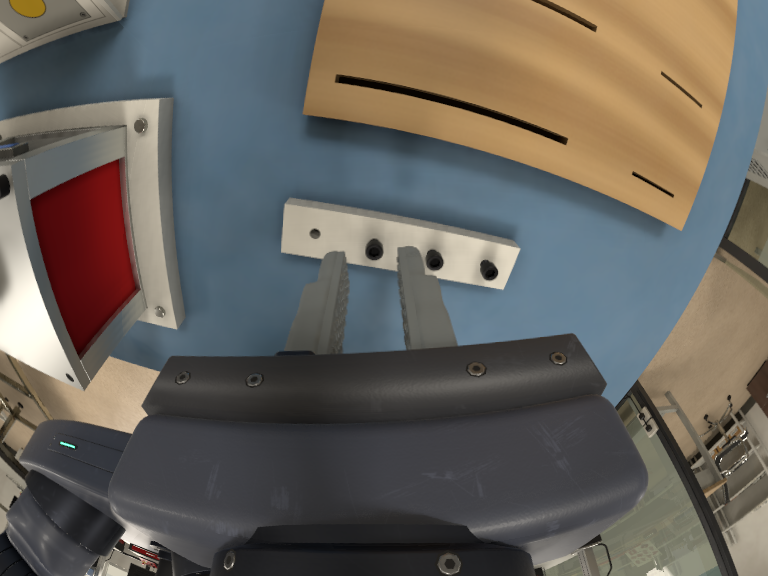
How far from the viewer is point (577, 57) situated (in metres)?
0.124

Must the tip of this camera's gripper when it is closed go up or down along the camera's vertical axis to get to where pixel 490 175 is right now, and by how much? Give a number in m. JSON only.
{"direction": "up", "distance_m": 0.054}

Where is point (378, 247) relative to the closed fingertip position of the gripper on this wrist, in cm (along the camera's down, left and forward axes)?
(-1.1, -0.3, 1.2)

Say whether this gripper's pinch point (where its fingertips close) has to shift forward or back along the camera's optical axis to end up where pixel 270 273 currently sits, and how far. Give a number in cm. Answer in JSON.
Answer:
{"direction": "forward", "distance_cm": 4.6}

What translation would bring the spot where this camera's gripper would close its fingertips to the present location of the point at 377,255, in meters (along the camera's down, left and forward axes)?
(-0.007, -0.002, 0.016)

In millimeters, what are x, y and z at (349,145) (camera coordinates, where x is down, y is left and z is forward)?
(-77, 19, 169)

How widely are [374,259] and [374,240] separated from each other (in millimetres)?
10

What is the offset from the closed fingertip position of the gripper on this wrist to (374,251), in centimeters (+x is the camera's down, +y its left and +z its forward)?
(-0.9, 0.0, 1.8)

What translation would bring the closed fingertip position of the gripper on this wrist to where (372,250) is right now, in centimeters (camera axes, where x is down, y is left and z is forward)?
(-1.0, 0.1, 1.7)

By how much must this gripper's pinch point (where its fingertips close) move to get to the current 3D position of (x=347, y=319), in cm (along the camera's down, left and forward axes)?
(3.2, 2.0, 6.7)

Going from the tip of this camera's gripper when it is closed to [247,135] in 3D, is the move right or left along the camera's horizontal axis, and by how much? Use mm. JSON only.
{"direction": "left", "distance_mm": 71}

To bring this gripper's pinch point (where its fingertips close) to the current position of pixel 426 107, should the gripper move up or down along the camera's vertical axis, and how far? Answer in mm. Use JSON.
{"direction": "up", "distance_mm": 76}

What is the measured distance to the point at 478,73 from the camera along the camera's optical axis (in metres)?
0.133

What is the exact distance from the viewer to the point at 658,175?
0.155 metres

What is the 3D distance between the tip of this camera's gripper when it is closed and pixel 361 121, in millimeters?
72

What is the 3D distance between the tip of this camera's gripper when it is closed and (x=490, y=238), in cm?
7.8

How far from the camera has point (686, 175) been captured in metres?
0.153

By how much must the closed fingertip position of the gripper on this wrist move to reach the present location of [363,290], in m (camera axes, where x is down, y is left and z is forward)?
(0.012, 0.008, 0.055)
